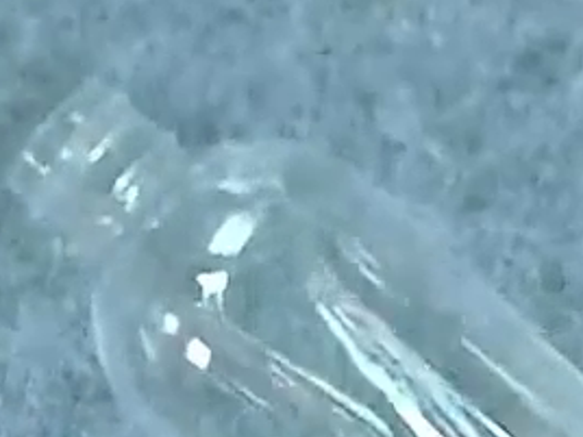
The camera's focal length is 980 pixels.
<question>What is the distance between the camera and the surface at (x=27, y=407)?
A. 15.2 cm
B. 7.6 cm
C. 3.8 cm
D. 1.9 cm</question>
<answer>A</answer>
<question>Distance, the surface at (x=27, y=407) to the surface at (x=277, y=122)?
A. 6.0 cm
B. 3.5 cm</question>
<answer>A</answer>
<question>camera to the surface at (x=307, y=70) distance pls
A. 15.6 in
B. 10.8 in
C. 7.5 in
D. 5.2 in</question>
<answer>D</answer>
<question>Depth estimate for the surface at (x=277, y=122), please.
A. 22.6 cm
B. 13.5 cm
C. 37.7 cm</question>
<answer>B</answer>
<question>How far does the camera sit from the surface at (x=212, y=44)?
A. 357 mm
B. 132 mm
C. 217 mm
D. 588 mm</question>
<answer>B</answer>
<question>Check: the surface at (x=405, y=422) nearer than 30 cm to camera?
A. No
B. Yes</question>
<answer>B</answer>
